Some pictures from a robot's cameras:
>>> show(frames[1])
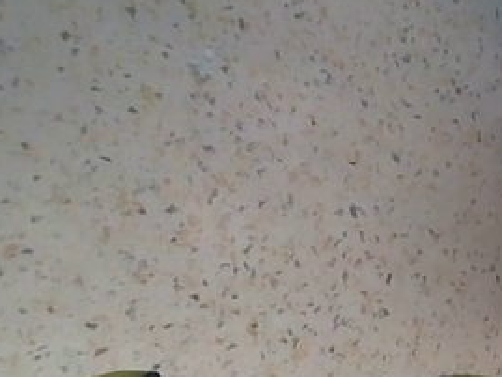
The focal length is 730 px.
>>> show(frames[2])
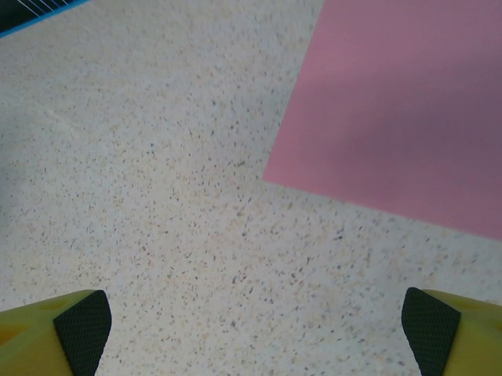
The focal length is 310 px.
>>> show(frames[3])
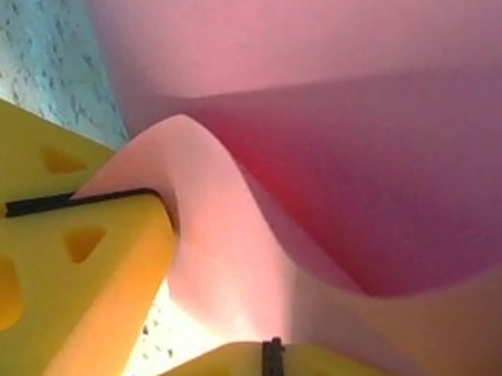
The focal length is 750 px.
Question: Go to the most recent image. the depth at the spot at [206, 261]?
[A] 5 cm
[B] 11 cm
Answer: [B]

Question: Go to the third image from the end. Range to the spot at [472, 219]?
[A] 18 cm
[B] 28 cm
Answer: [B]

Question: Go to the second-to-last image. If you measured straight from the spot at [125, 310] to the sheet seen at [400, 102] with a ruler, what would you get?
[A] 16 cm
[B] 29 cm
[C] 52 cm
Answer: [B]

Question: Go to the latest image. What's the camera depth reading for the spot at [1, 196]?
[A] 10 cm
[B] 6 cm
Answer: [A]

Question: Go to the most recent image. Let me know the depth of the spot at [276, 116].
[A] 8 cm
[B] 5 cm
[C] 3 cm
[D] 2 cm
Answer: [A]

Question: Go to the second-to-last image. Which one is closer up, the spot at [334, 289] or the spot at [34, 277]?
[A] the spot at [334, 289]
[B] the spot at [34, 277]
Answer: [A]

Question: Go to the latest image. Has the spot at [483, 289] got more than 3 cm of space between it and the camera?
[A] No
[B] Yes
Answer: [B]

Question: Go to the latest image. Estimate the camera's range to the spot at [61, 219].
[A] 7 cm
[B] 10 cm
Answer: [B]

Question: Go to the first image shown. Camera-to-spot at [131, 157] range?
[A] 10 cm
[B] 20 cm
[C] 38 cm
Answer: [B]

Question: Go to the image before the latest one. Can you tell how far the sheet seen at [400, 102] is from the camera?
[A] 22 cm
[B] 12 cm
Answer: [A]

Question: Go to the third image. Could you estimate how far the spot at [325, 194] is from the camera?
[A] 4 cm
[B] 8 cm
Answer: [B]

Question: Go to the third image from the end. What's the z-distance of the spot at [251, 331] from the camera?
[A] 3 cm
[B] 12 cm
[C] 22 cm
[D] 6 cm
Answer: [C]

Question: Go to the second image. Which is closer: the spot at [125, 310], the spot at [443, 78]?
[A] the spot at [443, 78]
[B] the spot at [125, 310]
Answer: [A]

